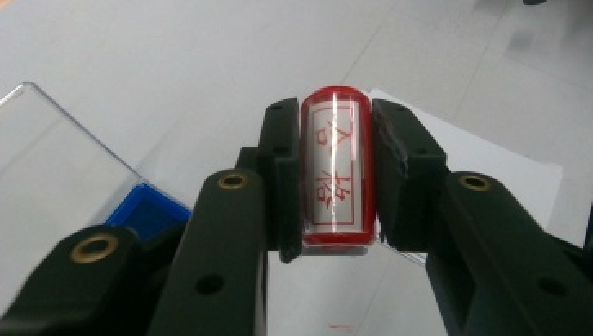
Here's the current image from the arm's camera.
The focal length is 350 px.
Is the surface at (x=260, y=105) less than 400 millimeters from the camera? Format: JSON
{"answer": true}

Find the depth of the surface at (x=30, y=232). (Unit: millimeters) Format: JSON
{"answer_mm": 231}

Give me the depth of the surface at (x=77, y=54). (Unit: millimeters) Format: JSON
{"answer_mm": 297}

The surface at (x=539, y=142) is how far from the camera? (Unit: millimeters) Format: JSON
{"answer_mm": 259}

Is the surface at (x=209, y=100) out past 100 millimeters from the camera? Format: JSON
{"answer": true}

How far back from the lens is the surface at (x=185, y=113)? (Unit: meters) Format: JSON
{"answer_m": 0.271}

